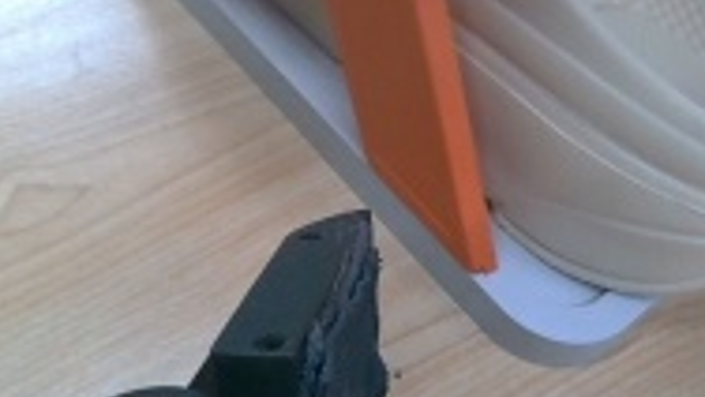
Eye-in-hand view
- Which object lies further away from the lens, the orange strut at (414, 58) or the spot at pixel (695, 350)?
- the spot at pixel (695, 350)
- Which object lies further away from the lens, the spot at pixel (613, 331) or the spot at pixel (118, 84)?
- the spot at pixel (118, 84)
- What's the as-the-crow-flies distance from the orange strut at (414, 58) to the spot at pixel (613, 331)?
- roughly 3.0 in
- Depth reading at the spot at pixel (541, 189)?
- roughly 6.7 in
